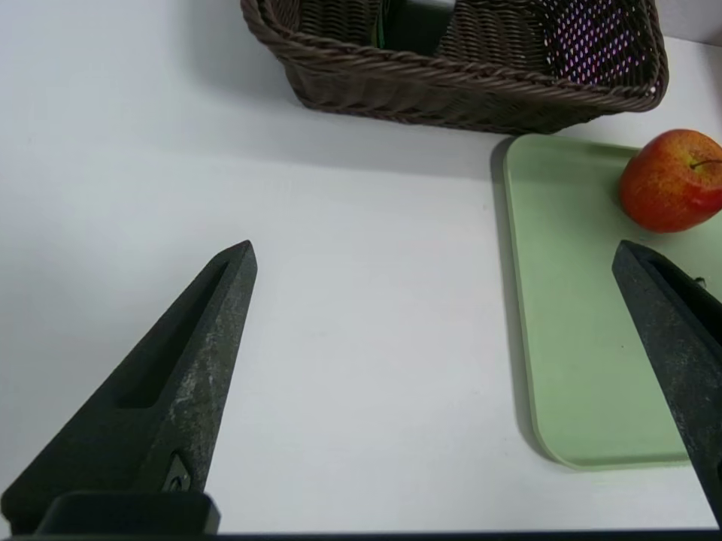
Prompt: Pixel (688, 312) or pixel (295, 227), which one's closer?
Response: pixel (688, 312)

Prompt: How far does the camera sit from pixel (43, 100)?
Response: 13.8 inches

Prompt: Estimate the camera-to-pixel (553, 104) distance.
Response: 13.3 inches

